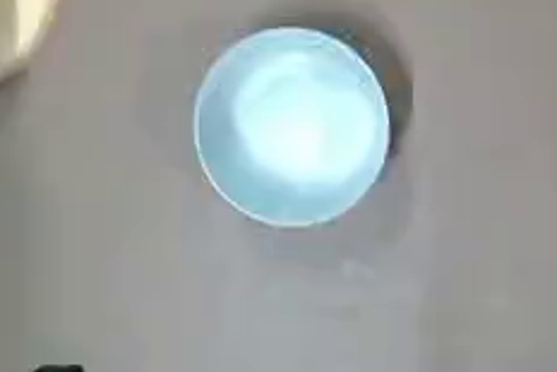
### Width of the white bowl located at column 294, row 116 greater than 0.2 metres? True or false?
False.

